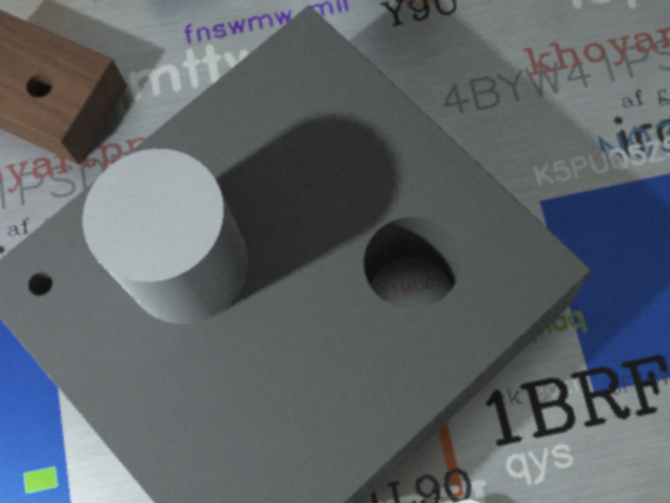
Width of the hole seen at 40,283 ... 1 cm
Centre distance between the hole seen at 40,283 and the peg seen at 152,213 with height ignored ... 6 cm
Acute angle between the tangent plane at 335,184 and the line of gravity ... 90 degrees
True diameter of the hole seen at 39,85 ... 1 cm
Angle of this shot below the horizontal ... 71 degrees
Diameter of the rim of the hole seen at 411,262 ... 4 cm
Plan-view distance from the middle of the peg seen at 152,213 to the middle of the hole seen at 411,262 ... 8 cm
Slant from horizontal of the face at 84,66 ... 0 degrees
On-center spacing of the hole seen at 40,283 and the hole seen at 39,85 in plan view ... 10 cm
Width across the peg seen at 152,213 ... 5 cm
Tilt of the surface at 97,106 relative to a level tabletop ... 90 degrees
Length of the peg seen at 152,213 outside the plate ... 5 cm
